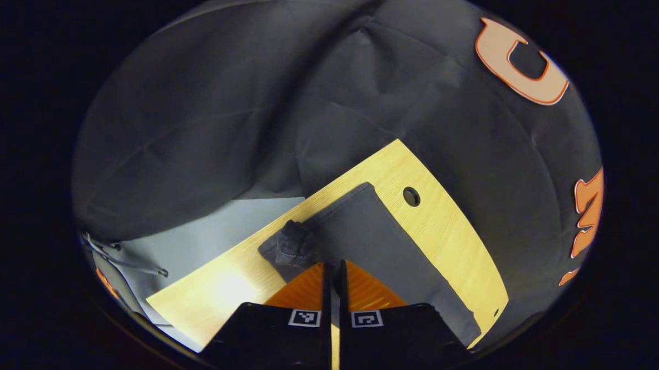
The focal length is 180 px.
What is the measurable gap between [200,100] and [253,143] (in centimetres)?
30.1

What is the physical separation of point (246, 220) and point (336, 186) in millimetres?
812

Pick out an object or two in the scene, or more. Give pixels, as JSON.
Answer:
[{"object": "wooden table", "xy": [436, 221]}, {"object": "dark jeans", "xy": [381, 250]}]

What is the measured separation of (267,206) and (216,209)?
0.324 metres

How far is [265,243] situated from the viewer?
0.256 meters

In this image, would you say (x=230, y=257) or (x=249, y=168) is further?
(x=249, y=168)

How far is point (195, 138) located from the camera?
415 millimetres

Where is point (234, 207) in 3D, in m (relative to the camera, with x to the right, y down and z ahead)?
(-0.564, 0.149, 0.940)

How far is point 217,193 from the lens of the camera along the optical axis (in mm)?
745

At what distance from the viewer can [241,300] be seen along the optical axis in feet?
0.641

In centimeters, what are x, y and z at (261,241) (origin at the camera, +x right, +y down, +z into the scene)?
(-11.0, 10.2, 25.9)

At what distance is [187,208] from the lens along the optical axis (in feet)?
2.189

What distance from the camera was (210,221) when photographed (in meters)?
0.851

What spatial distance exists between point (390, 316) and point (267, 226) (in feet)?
0.835

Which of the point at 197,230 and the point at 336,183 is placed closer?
the point at 336,183

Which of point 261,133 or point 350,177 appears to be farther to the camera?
point 261,133

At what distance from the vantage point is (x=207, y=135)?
0.438 meters

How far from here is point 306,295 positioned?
0.081 meters
